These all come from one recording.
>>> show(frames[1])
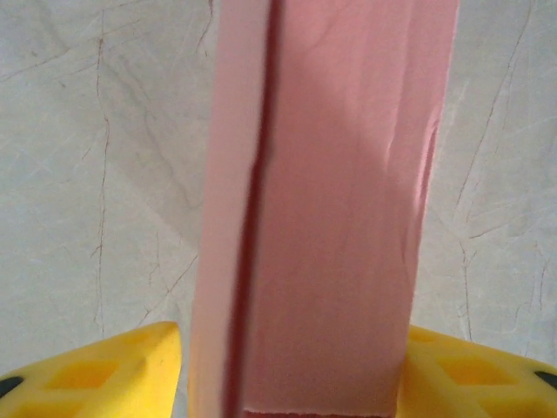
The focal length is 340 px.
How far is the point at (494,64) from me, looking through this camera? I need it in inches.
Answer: Roughly 6 in
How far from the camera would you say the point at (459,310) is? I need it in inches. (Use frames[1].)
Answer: Roughly 7 in
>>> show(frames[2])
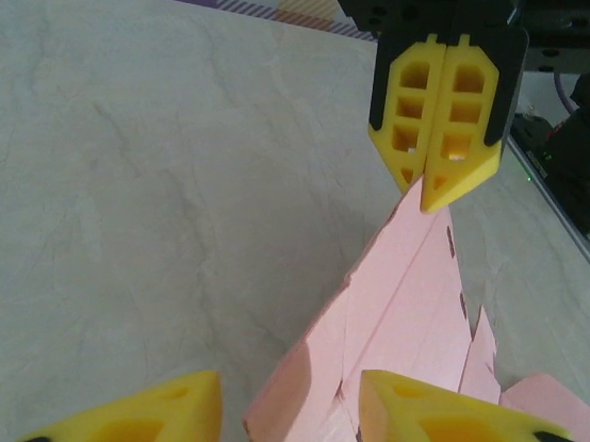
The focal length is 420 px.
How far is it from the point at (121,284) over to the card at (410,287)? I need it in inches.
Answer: Roughly 7 in
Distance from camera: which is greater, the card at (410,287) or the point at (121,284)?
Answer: The point at (121,284)
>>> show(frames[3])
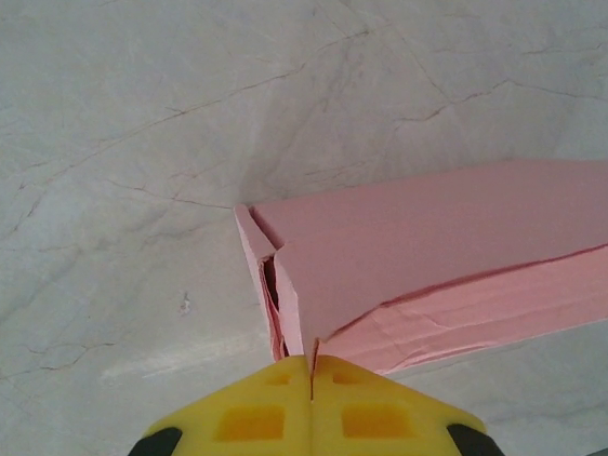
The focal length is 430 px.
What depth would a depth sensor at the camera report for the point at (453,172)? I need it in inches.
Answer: Roughly 9 in
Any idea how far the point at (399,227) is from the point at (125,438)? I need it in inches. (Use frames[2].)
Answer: Roughly 4 in
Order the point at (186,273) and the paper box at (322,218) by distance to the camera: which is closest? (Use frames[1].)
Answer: The paper box at (322,218)
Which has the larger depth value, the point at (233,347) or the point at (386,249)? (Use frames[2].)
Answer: The point at (233,347)
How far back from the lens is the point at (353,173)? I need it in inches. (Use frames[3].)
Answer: Roughly 8 in
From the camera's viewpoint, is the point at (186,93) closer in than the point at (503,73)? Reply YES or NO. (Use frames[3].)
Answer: YES
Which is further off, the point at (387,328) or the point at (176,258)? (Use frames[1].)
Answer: The point at (176,258)
